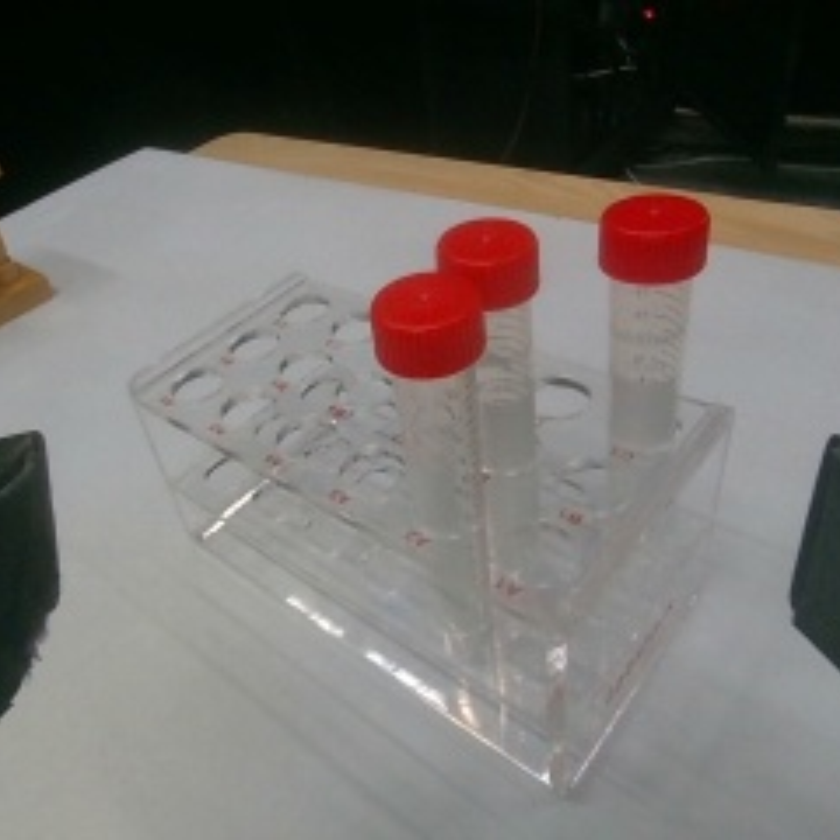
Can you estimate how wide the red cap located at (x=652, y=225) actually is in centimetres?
1.9 cm

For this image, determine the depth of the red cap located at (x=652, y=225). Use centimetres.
14.6 cm

